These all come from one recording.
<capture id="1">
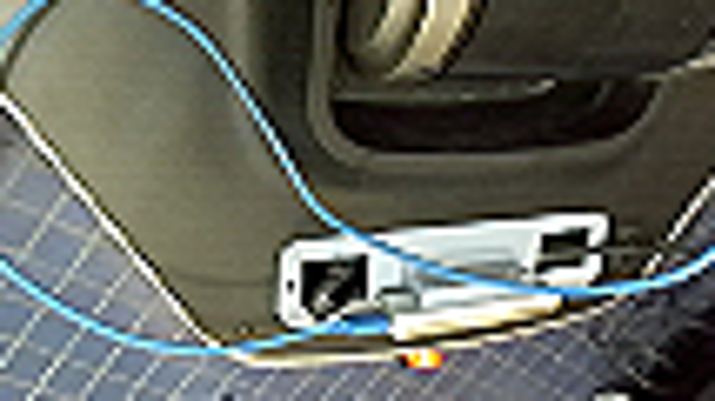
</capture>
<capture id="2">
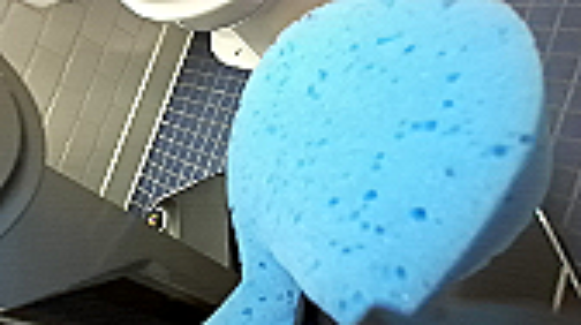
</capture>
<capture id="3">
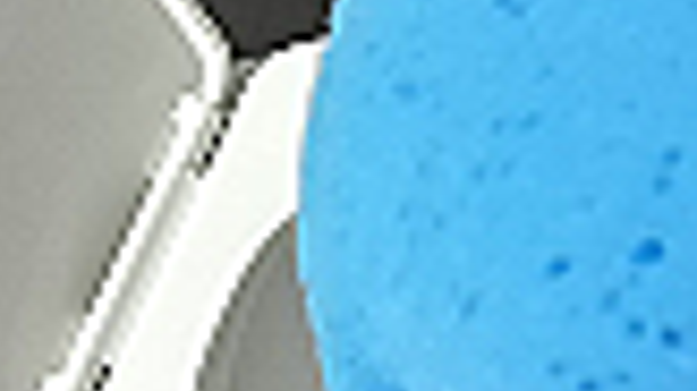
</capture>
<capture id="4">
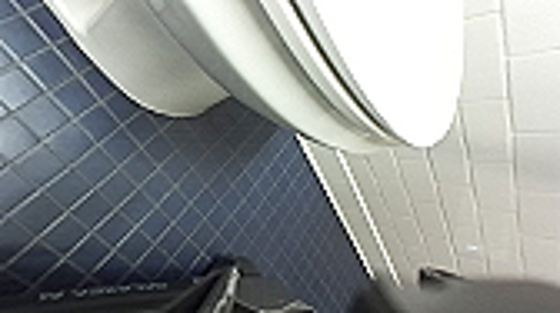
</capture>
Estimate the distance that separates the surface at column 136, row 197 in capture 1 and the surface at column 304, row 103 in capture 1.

Roughly 9.6 centimeters.

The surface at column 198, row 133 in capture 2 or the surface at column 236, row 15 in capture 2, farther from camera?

The surface at column 198, row 133 in capture 2, it's more distant.

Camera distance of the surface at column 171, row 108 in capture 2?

The depth is 105.6 centimeters.

